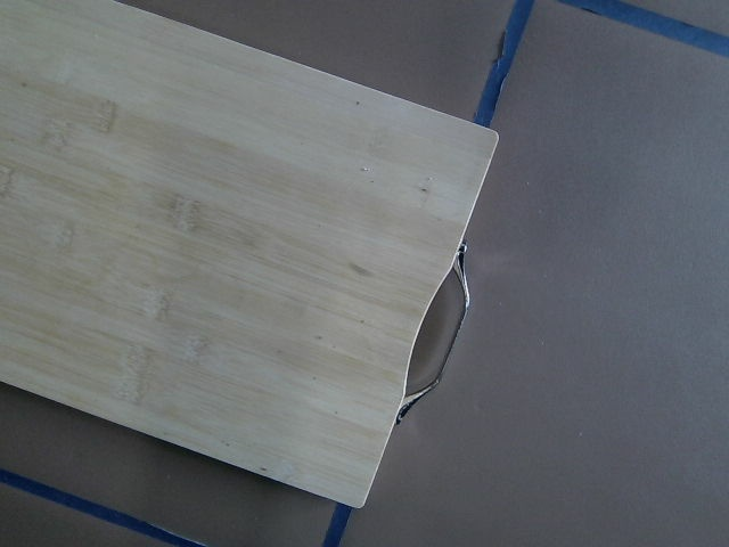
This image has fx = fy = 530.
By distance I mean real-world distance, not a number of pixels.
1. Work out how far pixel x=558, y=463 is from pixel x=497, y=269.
Roughly 5.0 inches in a straight line.
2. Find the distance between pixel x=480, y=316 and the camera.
Approximately 12.6 inches.
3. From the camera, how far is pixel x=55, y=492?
That's 13.6 inches.
